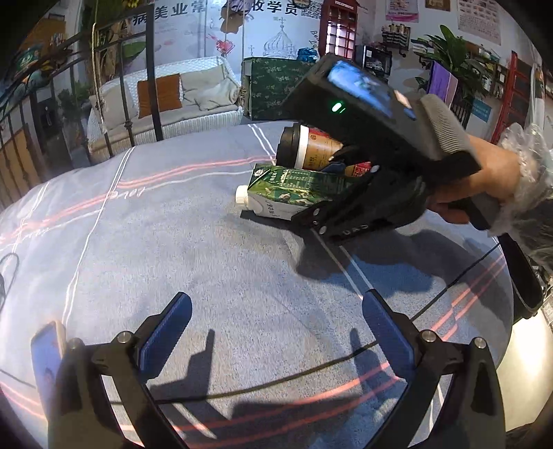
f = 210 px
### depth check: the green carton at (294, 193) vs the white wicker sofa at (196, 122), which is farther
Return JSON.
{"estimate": "white wicker sofa"}

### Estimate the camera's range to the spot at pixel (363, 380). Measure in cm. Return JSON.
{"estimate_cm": 11.5}

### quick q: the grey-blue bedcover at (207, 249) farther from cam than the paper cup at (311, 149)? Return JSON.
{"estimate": false}

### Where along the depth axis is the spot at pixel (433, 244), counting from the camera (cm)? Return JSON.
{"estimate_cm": 21.3}

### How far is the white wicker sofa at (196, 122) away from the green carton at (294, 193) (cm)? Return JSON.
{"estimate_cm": 123.0}

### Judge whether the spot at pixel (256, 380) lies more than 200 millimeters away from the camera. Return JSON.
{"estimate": false}

